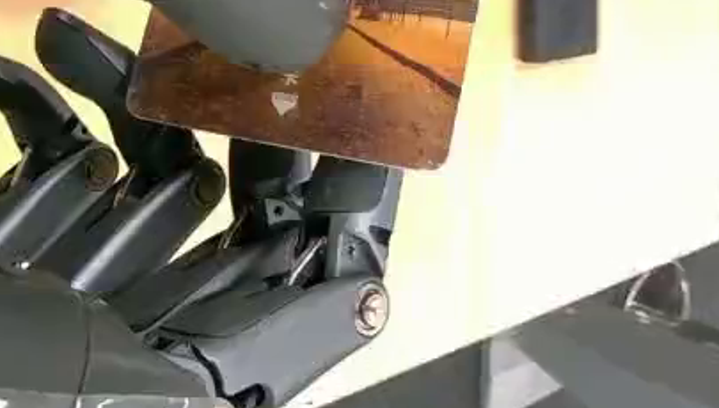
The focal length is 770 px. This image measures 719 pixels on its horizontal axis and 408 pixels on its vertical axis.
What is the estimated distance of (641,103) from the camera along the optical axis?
18.25 inches

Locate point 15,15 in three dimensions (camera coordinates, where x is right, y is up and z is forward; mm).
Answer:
(-106, 58, 227)

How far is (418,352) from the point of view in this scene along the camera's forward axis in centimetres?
37.6

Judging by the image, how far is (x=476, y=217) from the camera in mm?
385

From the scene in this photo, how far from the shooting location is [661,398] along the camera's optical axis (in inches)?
54.93

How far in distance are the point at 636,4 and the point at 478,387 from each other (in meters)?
1.335

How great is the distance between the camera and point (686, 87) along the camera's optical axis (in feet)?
1.617

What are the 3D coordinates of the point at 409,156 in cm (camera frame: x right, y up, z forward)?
(0.8, 0.8, 12.0)

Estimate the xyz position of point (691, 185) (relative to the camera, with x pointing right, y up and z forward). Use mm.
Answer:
(220, 13, 520)

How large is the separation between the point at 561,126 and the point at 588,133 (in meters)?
0.026

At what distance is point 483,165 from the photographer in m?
0.382

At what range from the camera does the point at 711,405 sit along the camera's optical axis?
134.0cm

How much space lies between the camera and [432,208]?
364 millimetres

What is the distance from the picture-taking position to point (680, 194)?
0.512 meters
